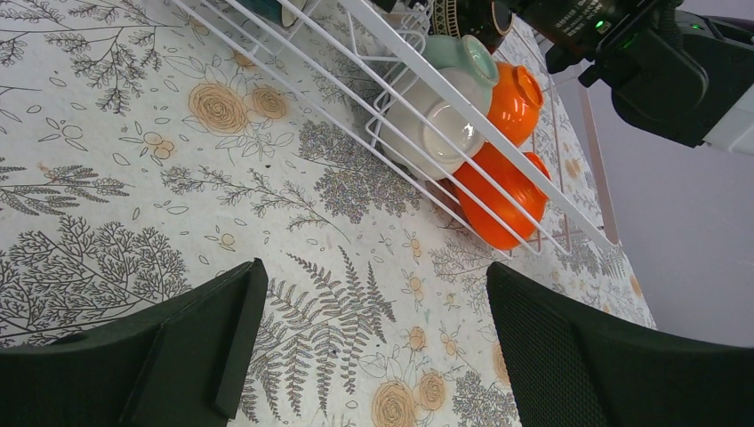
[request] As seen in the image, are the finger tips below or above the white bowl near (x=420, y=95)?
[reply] Below
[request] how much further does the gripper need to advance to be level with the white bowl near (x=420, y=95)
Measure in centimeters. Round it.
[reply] 18 centimeters
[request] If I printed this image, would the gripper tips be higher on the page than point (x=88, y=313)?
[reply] Yes
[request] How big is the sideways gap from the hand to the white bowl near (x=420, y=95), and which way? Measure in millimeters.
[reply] 33 millimeters right
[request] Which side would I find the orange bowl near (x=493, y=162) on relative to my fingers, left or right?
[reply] Right
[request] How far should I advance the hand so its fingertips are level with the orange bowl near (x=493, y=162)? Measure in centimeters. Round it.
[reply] 18 centimeters
